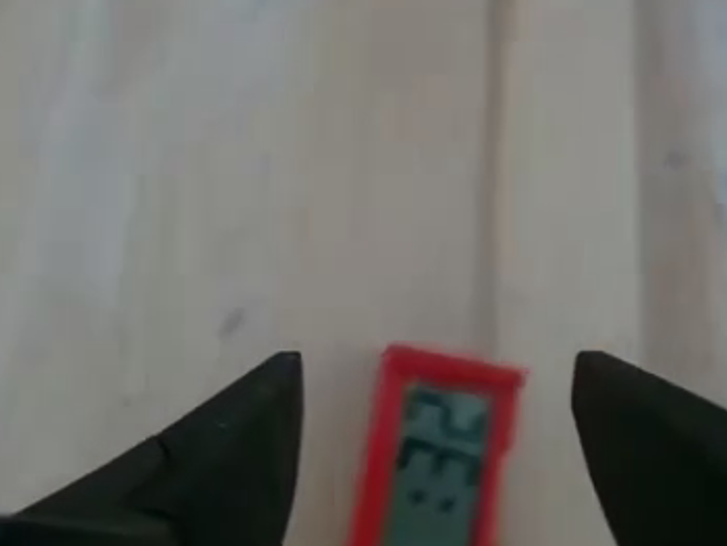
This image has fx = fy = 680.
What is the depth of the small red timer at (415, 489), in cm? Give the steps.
True size ≈ 3.2 cm
Endpoints: (359, 481), (497, 501)
Size in the image = √((497 - 359)² + (501 - 481)²) = 139 px
Distance = focal length · true size / size in the image = 680 · 3.2 / 139 = 15.7 cm
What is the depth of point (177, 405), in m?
0.163
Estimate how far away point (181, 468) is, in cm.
6.6
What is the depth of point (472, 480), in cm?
15.4
